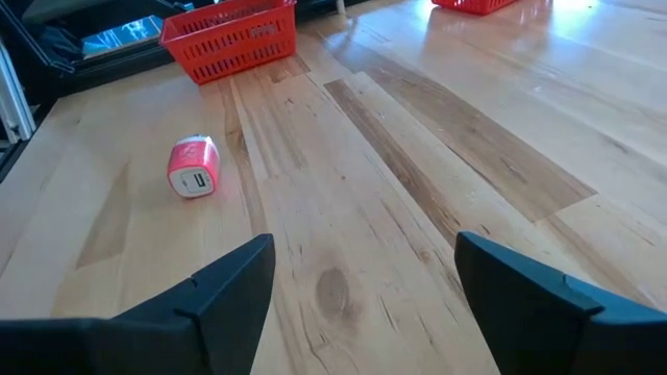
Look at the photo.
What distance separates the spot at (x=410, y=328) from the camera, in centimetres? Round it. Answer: 15 cm, roughly.
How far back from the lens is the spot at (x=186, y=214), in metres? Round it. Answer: Somewhere near 0.23 m.
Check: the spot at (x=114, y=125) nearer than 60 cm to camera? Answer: yes
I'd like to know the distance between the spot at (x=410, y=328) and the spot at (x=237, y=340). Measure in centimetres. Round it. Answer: 10 cm or so.
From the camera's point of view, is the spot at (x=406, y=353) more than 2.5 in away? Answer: yes
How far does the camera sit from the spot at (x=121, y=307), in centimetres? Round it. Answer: I'd estimate 19 cm.
